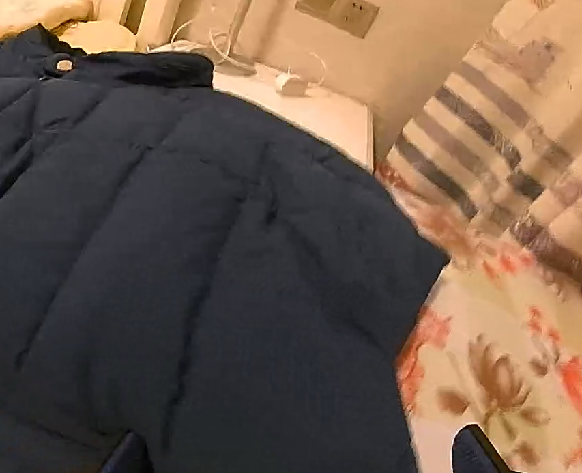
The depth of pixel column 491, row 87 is 62.0 cm.
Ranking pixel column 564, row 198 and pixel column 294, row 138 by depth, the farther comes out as pixel column 564, row 198.
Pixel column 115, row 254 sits 15.1 cm from the camera.
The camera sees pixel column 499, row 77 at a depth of 60.9 cm.
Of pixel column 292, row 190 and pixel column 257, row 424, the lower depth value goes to pixel column 257, row 424.
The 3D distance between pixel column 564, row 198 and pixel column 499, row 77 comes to 38.0 cm.
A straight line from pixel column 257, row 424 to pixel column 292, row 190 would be 12.7 cm long.
